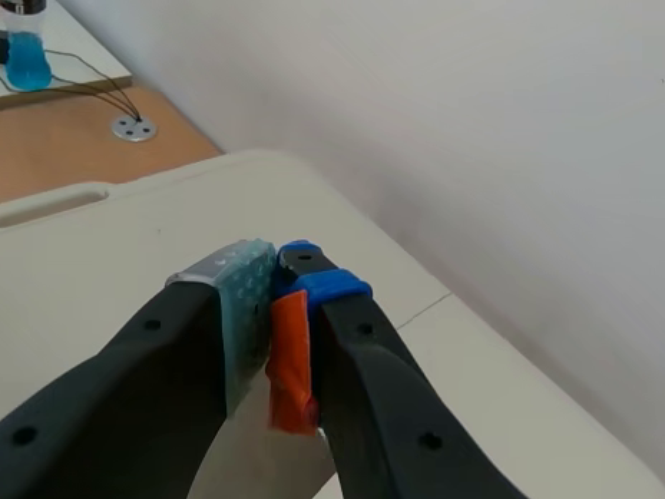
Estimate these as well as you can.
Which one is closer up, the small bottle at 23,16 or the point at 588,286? point at 588,286
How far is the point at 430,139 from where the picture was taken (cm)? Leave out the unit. 66.7
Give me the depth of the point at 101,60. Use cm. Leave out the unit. 104.4
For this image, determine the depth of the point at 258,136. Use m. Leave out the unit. 0.891
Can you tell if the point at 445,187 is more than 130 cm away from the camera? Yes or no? no
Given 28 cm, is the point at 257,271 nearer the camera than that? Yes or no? yes
